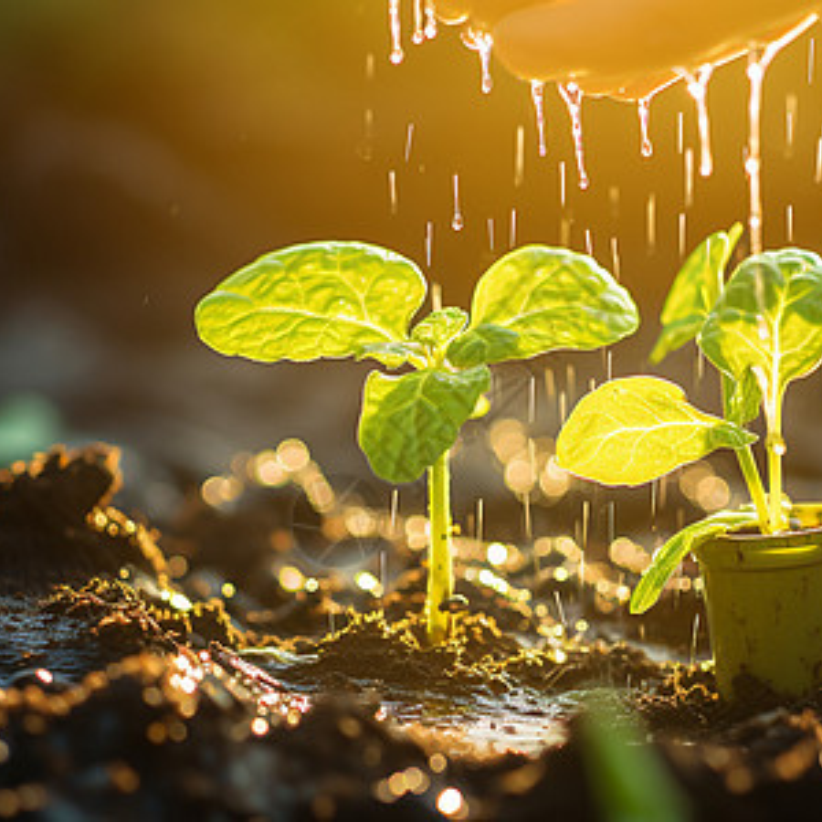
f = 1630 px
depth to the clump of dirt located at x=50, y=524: 344 mm.
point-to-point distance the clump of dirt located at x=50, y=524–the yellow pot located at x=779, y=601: 156 mm.
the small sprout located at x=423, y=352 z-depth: 301 mm.
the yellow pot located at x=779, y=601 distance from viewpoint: 274 mm.
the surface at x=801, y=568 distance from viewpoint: 273 mm.
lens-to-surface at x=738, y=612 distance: 276 mm.
